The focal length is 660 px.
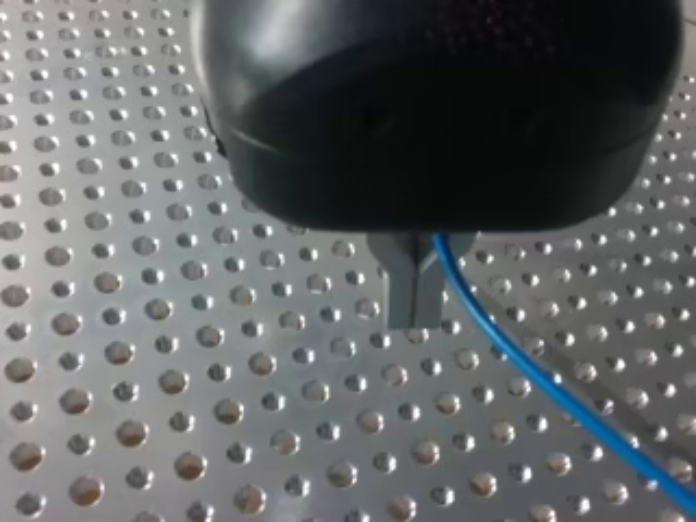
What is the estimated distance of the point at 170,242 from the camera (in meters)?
0.243

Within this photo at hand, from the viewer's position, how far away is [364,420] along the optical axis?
21.3 centimetres

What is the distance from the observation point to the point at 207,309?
22.8cm

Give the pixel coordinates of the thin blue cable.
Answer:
(536, 377)

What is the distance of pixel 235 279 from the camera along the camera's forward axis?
23.7 cm

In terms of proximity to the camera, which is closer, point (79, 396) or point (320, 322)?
point (79, 396)

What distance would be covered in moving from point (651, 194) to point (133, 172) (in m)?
0.230

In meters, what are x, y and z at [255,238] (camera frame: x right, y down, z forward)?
(-0.035, -0.009, 0.251)

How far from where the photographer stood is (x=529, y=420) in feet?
0.734

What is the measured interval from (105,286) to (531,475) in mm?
156

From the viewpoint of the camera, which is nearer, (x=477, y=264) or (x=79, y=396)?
(x=79, y=396)

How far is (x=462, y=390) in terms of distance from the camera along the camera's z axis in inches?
8.85

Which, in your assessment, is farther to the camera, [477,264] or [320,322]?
[477,264]

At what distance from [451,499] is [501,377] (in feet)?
0.162

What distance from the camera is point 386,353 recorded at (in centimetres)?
22.9

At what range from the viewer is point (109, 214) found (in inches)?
9.68

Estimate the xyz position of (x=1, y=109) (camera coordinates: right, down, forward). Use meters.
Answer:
(-0.137, -0.060, 0.269)

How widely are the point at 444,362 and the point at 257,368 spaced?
65mm
